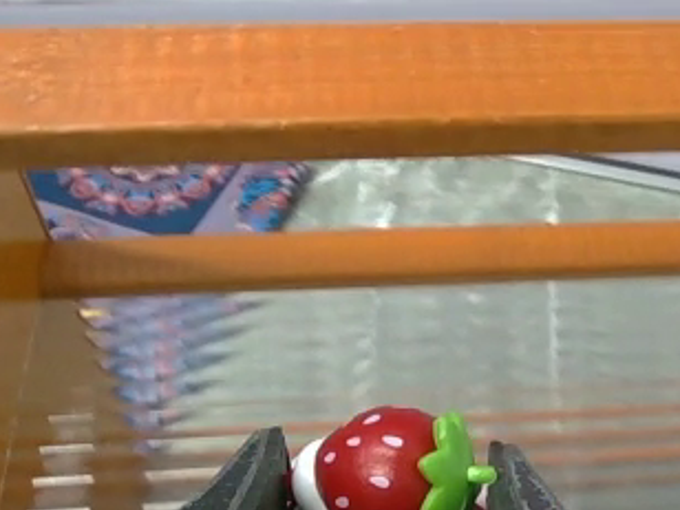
Query: From the camera's point of view, which is nearer: the surface at (634,206) or the surface at (54,32)?
Result: the surface at (54,32)
Query: Which of the surface at (358,493) or the surface at (614,162) is the shorter distance from the camera?
Result: the surface at (358,493)
Query: What is the depth value of the surface at (425,204)?
Result: 52.6 cm
